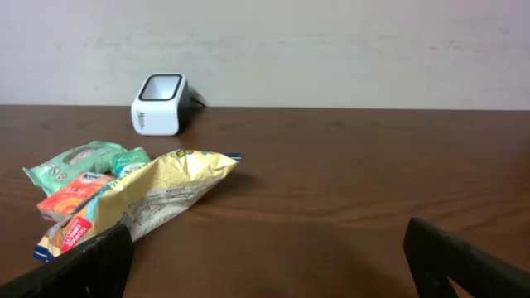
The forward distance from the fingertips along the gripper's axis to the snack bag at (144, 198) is 0.161 m.
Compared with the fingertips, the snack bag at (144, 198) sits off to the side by 0.125 m left.
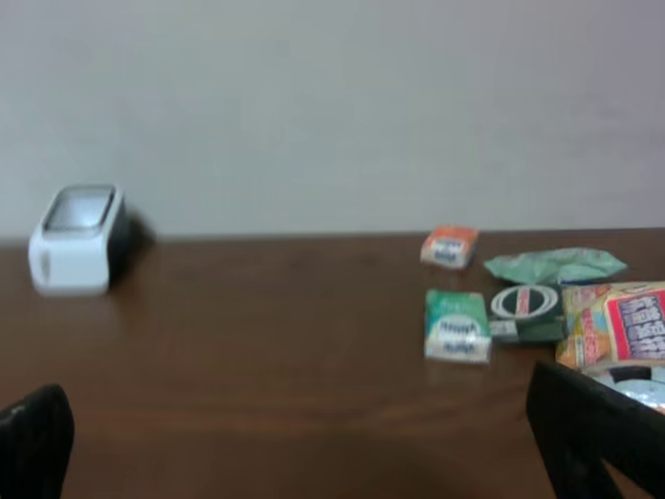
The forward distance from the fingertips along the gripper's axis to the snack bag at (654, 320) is 0.229 m.
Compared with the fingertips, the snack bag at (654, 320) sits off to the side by 0.293 m right.
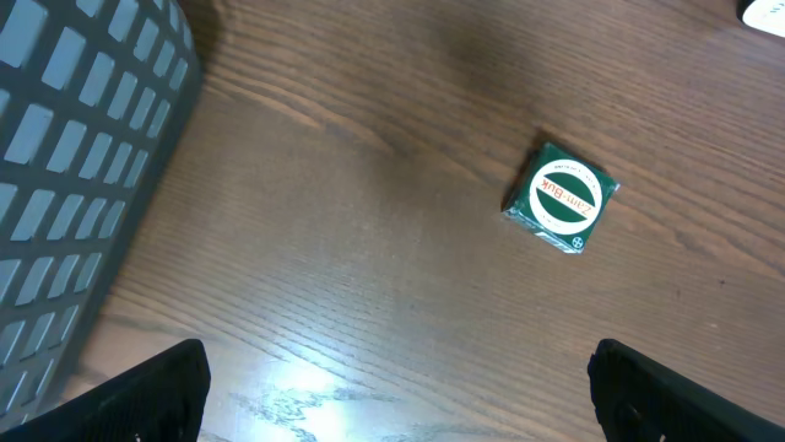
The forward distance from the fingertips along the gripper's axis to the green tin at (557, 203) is 0.202 m.
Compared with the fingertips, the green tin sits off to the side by 0.121 m right.
